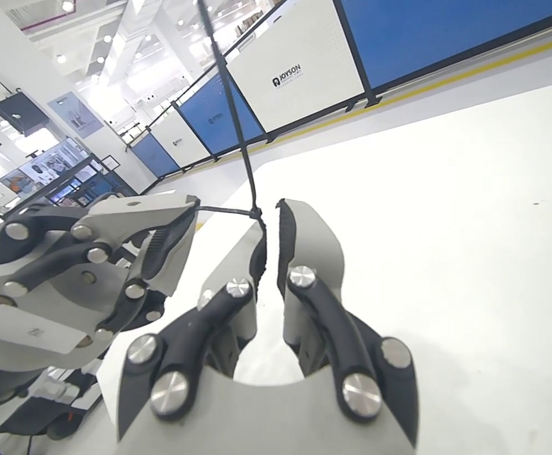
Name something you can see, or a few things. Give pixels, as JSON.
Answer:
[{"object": "thin black zip tie", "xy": [226, 88]}]

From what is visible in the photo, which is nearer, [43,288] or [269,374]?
[43,288]

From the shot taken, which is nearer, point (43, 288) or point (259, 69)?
point (43, 288)

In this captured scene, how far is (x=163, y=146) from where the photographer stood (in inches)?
166.16

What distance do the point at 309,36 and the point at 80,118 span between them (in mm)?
4054

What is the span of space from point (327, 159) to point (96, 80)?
21.474 feet

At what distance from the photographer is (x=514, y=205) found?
0.223m

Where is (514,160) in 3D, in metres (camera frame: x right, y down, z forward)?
(0.247, -0.070, 0.255)

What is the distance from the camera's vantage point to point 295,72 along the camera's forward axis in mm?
2360

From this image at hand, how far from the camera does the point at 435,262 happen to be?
226 millimetres

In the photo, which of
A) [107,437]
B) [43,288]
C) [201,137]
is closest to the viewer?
[43,288]

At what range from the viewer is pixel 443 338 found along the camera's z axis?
0.597 ft

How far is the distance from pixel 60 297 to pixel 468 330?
0.262 m

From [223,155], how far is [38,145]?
3263 millimetres

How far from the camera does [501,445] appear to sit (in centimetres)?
13.3

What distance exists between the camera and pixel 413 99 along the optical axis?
1.791 metres

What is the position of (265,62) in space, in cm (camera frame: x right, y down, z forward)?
(-8.3, -164.7, 242.8)

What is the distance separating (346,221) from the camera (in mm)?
331
